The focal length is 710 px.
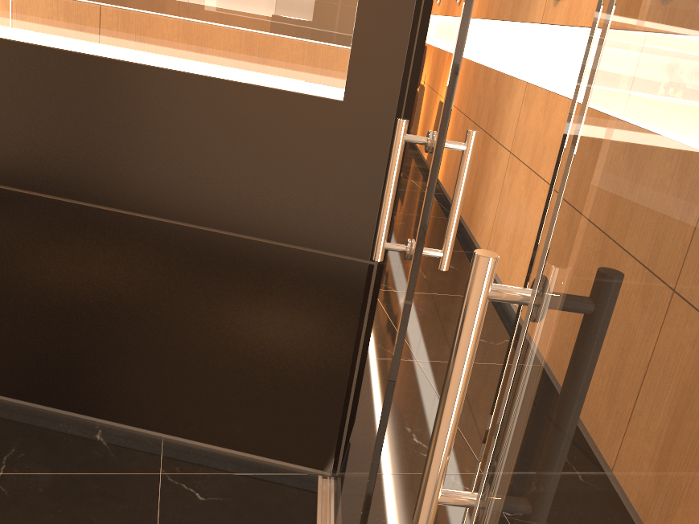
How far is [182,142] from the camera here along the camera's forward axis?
8.00 feet

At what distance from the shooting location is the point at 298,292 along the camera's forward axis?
2.54 metres

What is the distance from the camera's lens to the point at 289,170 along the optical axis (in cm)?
241

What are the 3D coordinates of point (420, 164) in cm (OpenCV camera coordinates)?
(16, -22, 161)

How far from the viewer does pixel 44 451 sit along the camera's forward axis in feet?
8.83

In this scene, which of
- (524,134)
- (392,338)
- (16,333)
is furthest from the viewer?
(524,134)

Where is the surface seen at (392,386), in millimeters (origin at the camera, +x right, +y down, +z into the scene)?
(100, 288, 1637)

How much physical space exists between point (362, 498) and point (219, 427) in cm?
113

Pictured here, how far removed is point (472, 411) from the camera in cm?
348

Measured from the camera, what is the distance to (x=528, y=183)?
4.78 m

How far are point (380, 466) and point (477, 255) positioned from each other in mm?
2412

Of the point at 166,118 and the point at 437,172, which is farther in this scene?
the point at 166,118

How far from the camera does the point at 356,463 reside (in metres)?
1.99

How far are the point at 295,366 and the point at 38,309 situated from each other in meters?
1.02

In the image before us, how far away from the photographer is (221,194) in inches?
97.4

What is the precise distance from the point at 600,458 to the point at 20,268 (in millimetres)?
2639

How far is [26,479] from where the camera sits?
8.30ft

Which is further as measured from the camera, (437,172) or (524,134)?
(524,134)

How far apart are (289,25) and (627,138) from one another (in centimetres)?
193

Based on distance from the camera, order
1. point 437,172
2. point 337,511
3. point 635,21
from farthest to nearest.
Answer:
point 337,511 → point 437,172 → point 635,21

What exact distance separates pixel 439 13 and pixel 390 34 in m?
0.59

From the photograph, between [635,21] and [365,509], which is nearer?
[635,21]

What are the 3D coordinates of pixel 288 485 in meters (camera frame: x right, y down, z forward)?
(-0.23, 0.86, 2.72)
